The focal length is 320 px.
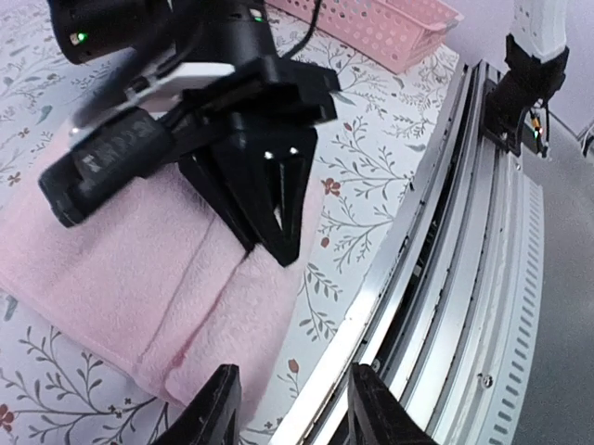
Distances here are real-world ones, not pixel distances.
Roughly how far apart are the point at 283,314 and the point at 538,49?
39.7 cm

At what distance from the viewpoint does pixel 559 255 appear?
275 mm

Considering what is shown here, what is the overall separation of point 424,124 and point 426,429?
30.0 centimetres

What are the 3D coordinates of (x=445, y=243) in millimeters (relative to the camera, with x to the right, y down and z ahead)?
(126, 21, 244)

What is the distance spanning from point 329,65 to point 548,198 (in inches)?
13.13

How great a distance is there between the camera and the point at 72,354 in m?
0.14

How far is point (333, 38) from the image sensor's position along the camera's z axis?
0.39 metres

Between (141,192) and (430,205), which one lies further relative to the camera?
(430,205)

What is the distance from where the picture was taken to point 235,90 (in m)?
0.13

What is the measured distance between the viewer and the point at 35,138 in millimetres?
208

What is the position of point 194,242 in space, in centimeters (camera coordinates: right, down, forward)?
(-6.1, 1.5, 18.8)

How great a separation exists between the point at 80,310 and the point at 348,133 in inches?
10.15

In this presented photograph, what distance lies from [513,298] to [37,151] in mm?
432

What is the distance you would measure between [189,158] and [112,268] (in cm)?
8.1

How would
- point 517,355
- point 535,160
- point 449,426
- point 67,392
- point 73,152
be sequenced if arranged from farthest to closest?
point 535,160 → point 517,355 → point 449,426 → point 67,392 → point 73,152

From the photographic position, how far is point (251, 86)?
128mm

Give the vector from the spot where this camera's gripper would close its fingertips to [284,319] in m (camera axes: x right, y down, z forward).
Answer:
(-0.006, 0.003, 0.073)

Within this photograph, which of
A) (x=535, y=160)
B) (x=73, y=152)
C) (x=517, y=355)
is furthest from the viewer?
(x=535, y=160)

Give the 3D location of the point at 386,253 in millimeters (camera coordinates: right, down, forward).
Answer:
(69, 26, 227)

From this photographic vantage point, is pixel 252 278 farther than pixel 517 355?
No

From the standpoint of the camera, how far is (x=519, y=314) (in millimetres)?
221

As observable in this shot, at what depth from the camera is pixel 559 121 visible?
490 millimetres

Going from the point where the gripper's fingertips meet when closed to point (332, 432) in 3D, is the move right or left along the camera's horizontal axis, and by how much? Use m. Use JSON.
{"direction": "right", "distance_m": 0.023}

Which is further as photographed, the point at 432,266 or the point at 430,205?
the point at 430,205

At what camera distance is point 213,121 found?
15.0cm

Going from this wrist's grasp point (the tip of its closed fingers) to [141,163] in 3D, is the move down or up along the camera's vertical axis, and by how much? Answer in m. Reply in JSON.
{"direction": "up", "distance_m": 0.072}

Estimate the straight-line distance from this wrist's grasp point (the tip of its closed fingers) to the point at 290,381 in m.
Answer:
0.09
